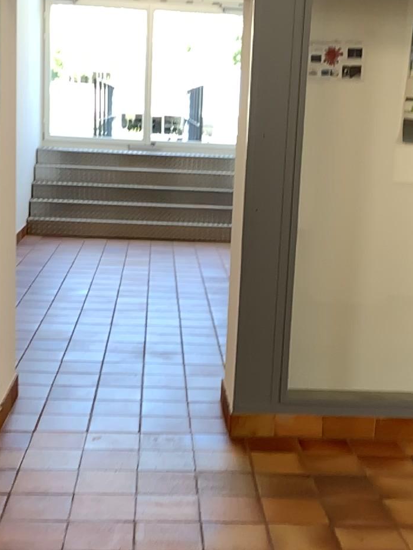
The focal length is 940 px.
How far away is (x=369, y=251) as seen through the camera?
483 cm

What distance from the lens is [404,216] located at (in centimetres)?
481

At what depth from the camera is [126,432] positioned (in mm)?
4622

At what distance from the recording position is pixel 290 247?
4.63 metres

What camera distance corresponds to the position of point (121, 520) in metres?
3.66

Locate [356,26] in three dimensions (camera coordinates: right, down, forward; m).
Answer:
(0.74, -1.22, 4.60)

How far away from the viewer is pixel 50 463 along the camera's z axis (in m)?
4.19

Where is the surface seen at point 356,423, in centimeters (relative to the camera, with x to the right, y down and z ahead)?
(75, 75, 473)

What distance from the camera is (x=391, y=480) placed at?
413 cm

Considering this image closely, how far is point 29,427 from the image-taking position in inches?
180

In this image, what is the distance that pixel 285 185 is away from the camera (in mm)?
4410
